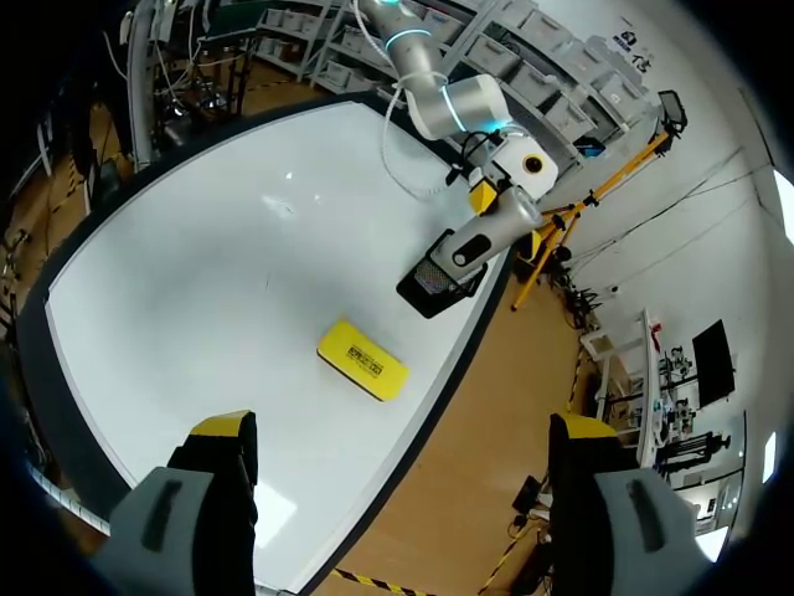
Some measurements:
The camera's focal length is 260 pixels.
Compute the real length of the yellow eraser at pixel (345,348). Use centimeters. ~10.7 cm
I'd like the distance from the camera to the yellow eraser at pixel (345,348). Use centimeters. ~29.5 cm
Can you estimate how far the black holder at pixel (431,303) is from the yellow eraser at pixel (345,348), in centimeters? ~14.2 cm
